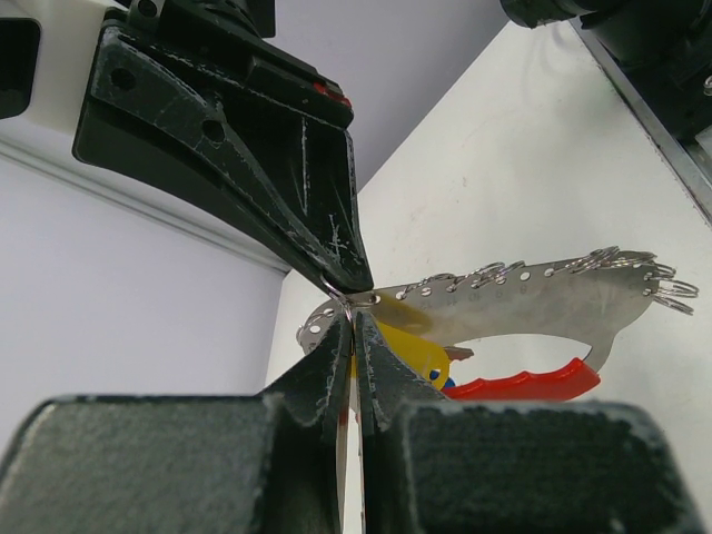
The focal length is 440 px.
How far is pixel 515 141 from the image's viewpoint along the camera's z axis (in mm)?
445

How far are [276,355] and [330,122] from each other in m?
0.681

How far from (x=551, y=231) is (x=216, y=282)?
0.708 m

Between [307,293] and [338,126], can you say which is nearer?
[338,126]

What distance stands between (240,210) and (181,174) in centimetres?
2.6

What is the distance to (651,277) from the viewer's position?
17.2cm

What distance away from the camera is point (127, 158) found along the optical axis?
6.46 inches

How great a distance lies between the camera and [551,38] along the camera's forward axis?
45.8cm

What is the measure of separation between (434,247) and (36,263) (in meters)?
0.667

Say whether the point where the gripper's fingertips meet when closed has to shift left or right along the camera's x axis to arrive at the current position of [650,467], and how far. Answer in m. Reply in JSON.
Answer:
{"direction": "right", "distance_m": 0.021}

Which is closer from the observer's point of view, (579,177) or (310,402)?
(310,402)

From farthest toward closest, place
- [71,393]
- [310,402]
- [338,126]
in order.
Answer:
[71,393] → [338,126] → [310,402]

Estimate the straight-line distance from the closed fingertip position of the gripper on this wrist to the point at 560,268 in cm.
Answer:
8.3

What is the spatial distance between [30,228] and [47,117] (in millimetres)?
735

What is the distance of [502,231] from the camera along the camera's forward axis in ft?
1.347

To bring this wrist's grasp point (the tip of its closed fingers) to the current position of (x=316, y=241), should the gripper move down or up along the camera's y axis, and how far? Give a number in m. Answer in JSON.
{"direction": "up", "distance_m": 0.029}

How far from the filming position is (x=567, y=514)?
0.095 feet

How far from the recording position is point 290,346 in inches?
30.37

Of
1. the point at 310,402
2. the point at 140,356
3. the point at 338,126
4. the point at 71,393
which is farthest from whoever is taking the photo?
the point at 140,356

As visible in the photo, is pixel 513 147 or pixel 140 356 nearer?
pixel 513 147

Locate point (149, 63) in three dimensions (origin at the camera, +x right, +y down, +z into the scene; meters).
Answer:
(-0.070, -0.070, 0.146)

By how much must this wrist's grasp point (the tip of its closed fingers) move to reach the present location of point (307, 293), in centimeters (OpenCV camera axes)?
(-8.9, 2.2, 65.2)

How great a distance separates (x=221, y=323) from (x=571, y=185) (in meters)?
0.688

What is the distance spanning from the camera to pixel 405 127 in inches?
28.73

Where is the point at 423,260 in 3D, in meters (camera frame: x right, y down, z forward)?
(0.078, -0.012, 0.510)

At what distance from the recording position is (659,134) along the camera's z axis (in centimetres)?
30.9

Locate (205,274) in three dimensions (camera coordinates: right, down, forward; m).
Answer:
(-0.311, 0.006, 0.897)
